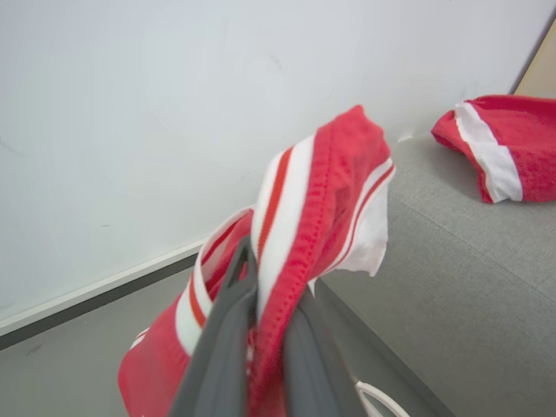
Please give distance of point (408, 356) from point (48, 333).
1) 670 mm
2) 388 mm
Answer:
1
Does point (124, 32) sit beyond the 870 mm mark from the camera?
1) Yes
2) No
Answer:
2
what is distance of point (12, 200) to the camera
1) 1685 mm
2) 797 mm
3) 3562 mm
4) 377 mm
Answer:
4
